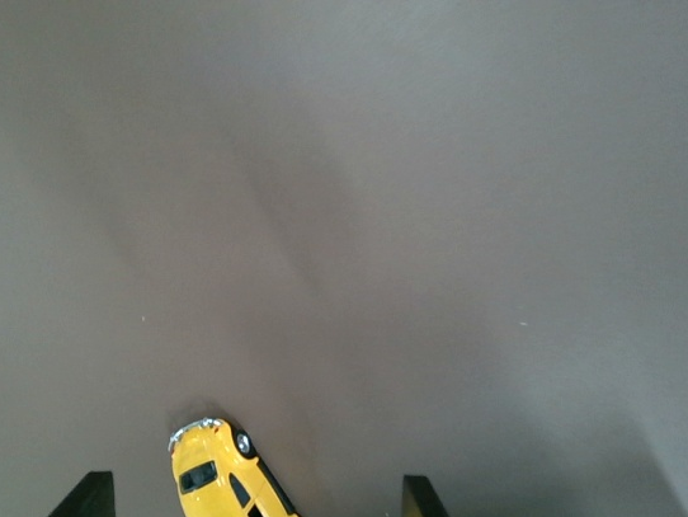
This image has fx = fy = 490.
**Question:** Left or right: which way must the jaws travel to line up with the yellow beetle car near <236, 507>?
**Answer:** The yellow beetle car near <236, 507>? left.

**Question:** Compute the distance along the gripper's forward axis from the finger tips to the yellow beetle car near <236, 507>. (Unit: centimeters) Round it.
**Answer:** I'd say 9 centimeters.

